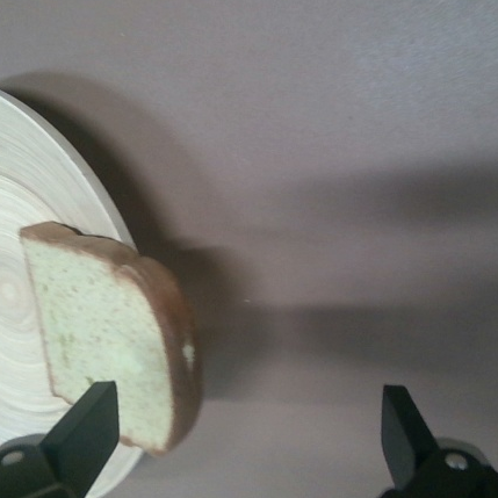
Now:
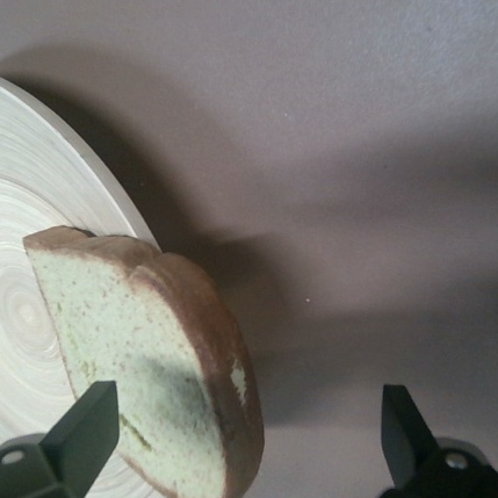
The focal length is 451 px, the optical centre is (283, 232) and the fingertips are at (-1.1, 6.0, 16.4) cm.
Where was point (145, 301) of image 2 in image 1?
[126, 290]
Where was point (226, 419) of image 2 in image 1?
[177, 380]
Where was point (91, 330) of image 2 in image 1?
[73, 308]
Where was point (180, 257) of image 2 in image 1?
[154, 260]
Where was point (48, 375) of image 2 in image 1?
[20, 345]
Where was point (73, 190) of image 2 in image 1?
[68, 195]
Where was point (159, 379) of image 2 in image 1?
[128, 349]
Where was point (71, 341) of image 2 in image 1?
[51, 317]
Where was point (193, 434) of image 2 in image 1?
[150, 391]
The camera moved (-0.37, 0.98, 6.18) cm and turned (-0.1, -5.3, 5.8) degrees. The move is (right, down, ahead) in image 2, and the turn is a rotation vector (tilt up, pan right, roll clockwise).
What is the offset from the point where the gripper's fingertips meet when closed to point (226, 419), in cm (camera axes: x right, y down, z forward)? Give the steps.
Same point in image 1: (177, 380)
Lens distortion: small
With the camera's turn undone = (177, 380) rotated by (0.1, 5.3, -5.8) degrees = (235, 385)
Disparity in y = 385 - 419 = -34 px
Pixels from centre = 385 - 232 = 153 px
Depth = (focal length · move down - pixels from centre · move ahead) / disparity = (451 · 0.98 - 153 · 6.18) / (-34) = (441.98 - 945.54) / (-34) = -503.56 / (-34) = 14.8 cm
Right of the camera = (x - centre x) · depth / focal length = (226 - 283) · 14.8 / 451 = -1.9 cm
Down from the camera = (y - centre y) · depth / focal length = (419 - 232) · 14.8 / 451 = 6.1 cm
From the fingertips = (right, down, depth) - fingertips = (-1.9, 6.1, 14.8) - (-1.1, 6.0, 16.4) = (-0.8, 0.1, -1.6) cm
Would the fingertips close on that exact spot? yes
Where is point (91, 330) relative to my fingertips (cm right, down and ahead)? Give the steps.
Same point in image 1: (73, 308)
Lens distortion: small
With the camera's turn undone = (73, 308) rotated by (0.1, 5.3, -5.8) degrees = (130, 322)
Disparity in x = 130 - 91 = 39 px
Pixels from centre = 130 - 283 = -153 px
Depth = (focal length · move right - pixels from centre · move ahead) / disparity = (451 · (-0.37) - (-153) · 6.18) / 39 = (-166.87 - (-945.54)) / 39 = 778.67 / 39 = 20.0 cm
Right of the camera = (x - centre x) · depth / focal length = (91 - 283) · 20.0 / 451 = -8.5 cm
Down from the camera = (y - centre y) · depth / focal length = (330 - 232) · 20.0 / 451 = 4.3 cm
From the fingertips = (right, down, depth) - fingertips = (-8.5, 4.3, 20.0) - (-1.1, 6.0, 16.4) = (-7.4, -1.7, 3.6) cm
Would the fingertips close on that exact spot? no
